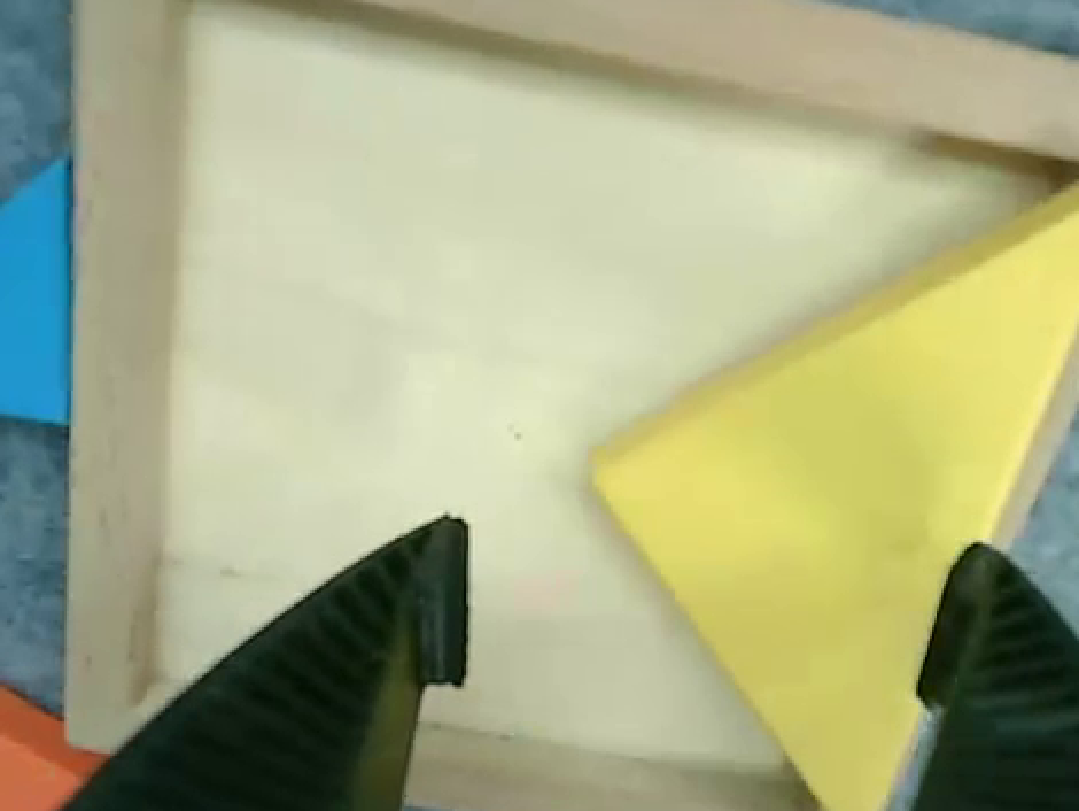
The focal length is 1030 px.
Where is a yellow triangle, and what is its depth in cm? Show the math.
Position in the image: (880, 492)
Edge pixels: (688, 390), (1000, 518)
Size in pixels = √((1000 - 688)² + (518 - 390)²) = 337 px
Actual size ≈ 4.3 cm
Distance = focal length · actual size / size in pixels = 1030 · 4.3 / 337 = 13.1 cm
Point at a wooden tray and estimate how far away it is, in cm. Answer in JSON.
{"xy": [127, 260], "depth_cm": 12.2}
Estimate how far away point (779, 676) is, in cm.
14.3
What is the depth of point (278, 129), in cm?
11.7
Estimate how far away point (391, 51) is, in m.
0.12
